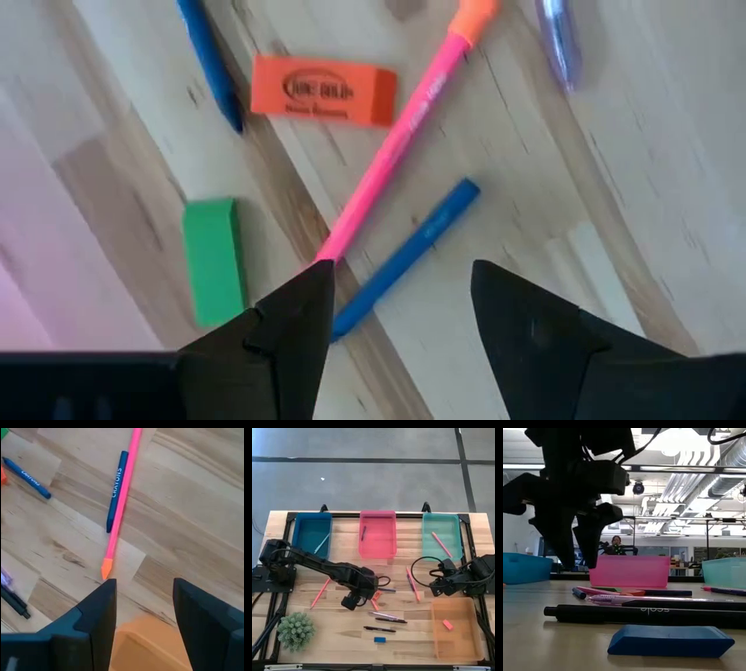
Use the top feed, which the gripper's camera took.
object width the orange eraser at (323,90) - 20mm
approx. length of the orange eraser at (323,90) - 51mm
the orange eraser at (323,90) distance from viewpoint - 131mm
